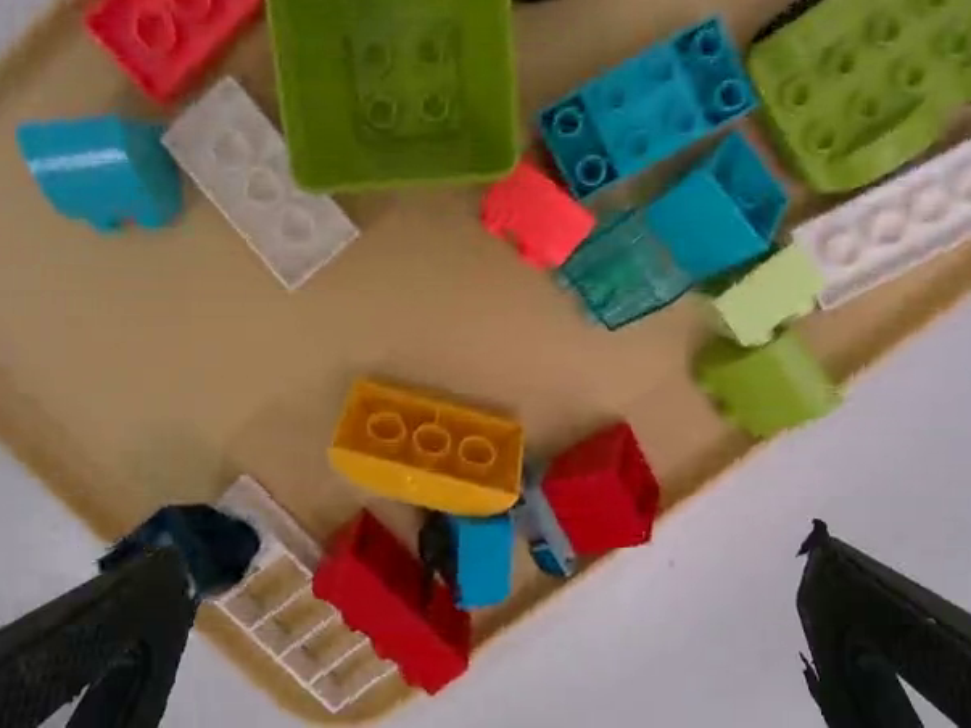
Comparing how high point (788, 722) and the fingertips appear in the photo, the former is lower.
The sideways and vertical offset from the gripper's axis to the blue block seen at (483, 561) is 0.3cm left and 8.9cm down.
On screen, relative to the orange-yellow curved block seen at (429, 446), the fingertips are lower.
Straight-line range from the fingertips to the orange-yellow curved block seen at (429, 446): 12.9cm.
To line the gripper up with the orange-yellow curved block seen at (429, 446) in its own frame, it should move 2.3cm left and 5.6cm down.
